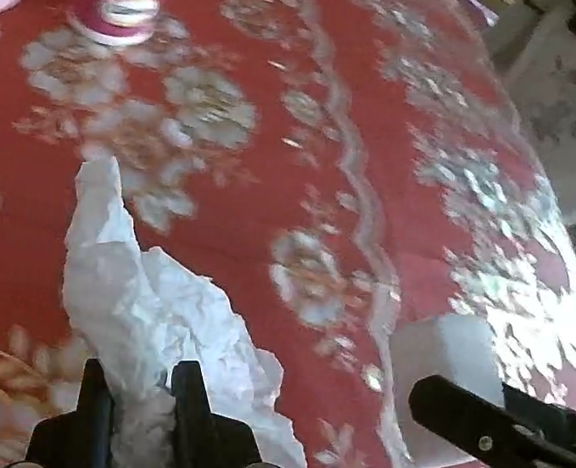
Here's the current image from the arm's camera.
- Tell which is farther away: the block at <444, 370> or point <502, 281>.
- Point <502, 281>
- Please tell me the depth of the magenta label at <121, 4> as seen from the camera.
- 0.243 meters
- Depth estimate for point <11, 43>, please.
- 0.234 meters
